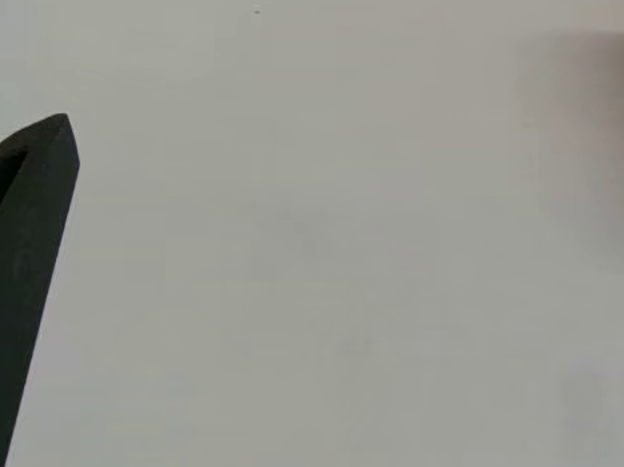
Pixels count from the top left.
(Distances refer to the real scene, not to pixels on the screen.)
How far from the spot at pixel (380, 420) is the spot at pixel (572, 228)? 0.144 m.
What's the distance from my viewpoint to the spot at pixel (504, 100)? 0.472 m.
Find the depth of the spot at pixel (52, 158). 0.112 m.
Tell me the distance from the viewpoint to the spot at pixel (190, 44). 0.492 m.
